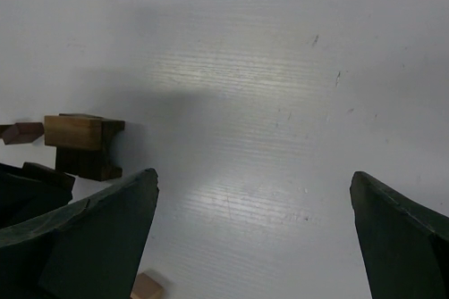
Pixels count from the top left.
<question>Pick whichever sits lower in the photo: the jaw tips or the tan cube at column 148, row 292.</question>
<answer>the tan cube at column 148, row 292</answer>
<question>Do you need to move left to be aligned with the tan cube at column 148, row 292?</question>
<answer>yes</answer>
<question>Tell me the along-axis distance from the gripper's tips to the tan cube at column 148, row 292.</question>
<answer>about 1.8 cm</answer>
